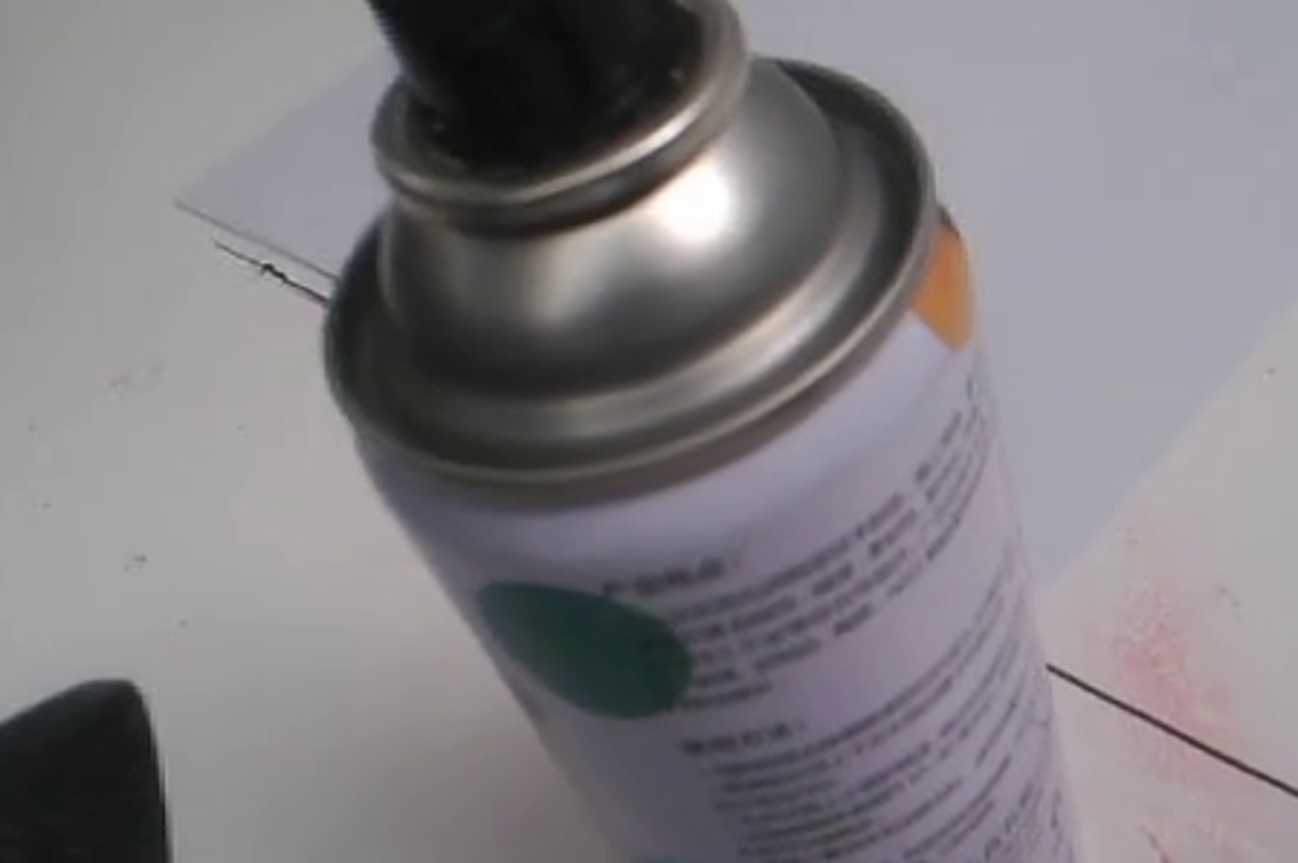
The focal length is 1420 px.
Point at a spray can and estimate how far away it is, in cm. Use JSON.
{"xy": [656, 357], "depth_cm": 11.4}
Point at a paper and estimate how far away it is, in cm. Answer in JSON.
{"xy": [1166, 111], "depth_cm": 34.1}
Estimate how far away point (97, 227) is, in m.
0.435
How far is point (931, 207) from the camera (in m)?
0.124
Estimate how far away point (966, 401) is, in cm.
13.1
